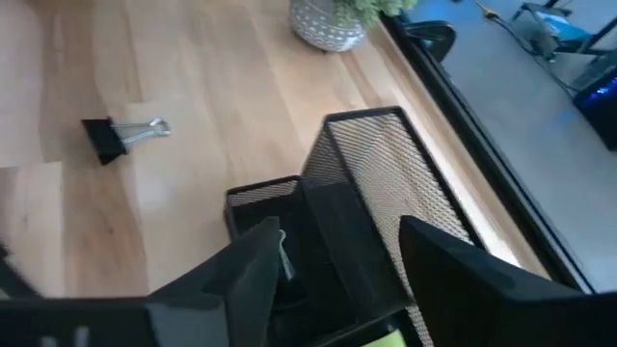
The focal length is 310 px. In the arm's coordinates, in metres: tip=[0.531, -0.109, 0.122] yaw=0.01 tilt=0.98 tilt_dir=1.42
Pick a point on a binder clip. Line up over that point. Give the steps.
Binder clip: pixel (103, 140)
Going straight down, the gripper lands at: (289, 302)
Error right in the picture ≈ -0.141 m
Error up in the picture ≈ 0.097 m
Picture right, in the arm's axes = (cos(yaw), sin(yaw)) = (cos(0.01), sin(0.01)) = (1.000, 0.010)
Picture up, in the arm's axes = (-sin(yaw), cos(yaw)) = (-0.010, 1.000)
Move = error right × picture right + error up × picture up = -0.141 × (1.000, 0.010) + 0.097 × (-0.010, 1.000) = (-0.142, 0.096) m
Target = tip + move = (0.531, -0.109) + (-0.142, 0.096) = (0.389, -0.013) m
Distance to move = √((-0.142)² + 0.096²) = 0.171 m
Lined up before moving (within 0.02 m)? 0.171 ≥ 0.02, so no
